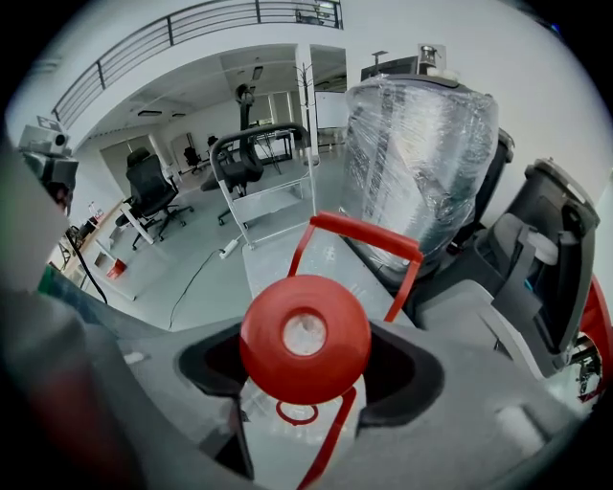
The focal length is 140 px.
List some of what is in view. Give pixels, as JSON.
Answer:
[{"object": "red cap", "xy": [305, 338]}]

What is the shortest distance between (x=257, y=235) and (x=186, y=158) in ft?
22.308

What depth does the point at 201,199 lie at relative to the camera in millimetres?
2143

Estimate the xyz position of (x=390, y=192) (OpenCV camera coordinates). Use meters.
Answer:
(0.358, -0.235, 0.542)

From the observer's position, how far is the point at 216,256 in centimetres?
120.7

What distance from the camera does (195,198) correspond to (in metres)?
2.221

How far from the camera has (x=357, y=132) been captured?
0.565 m

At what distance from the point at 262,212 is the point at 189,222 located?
1.632 m

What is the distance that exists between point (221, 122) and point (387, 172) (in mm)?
7126

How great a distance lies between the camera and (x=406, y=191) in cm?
47.5

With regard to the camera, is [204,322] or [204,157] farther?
[204,157]

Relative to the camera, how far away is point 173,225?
1.712m

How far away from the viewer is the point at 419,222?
0.494 metres

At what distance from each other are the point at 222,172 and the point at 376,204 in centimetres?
75.5

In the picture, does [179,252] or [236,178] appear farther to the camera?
[179,252]

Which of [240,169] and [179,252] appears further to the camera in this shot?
[179,252]

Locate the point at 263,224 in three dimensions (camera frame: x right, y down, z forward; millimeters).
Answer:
(-428, -243, 1439)

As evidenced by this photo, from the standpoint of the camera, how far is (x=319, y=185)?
76.16 inches
